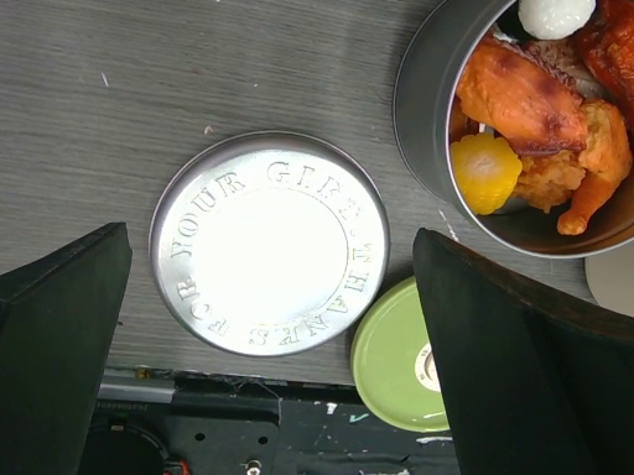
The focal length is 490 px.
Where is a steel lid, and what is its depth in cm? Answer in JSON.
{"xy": [270, 240], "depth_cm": 26.1}
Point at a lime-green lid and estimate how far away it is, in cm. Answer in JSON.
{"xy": [394, 370], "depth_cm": 29.8}
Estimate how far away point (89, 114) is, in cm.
24.4
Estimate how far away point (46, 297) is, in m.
0.094
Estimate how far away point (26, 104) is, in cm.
23.9
